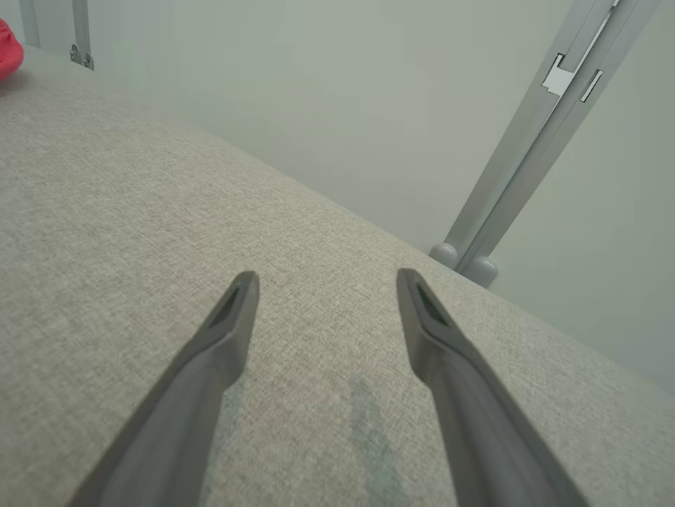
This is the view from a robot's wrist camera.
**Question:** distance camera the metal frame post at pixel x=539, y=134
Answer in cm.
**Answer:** Approximately 40.9 centimetres.

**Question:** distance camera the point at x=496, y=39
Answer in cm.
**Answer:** Approximately 39.3 centimetres.

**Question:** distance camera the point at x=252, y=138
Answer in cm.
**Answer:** Approximately 61.8 centimetres.

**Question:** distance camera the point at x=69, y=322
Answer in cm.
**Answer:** Approximately 10.6 centimetres.

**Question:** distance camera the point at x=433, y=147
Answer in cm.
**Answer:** Approximately 47.0 centimetres.

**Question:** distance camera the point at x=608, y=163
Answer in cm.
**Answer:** Approximately 38.9 centimetres.

